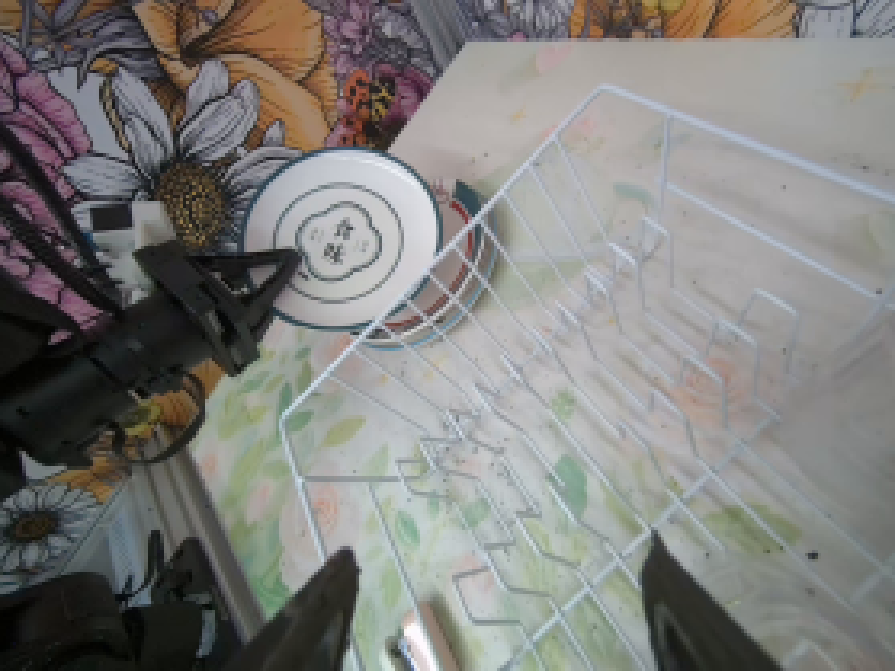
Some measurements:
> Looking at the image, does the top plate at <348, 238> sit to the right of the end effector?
No.
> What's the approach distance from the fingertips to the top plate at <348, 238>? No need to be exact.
305 mm.
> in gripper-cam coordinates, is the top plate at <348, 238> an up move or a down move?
Up.
